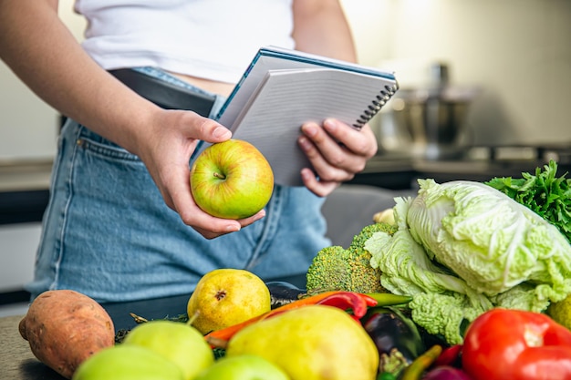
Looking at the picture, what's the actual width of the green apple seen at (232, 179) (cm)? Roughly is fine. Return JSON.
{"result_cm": 8}
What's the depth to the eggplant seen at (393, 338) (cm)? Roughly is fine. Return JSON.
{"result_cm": 77}
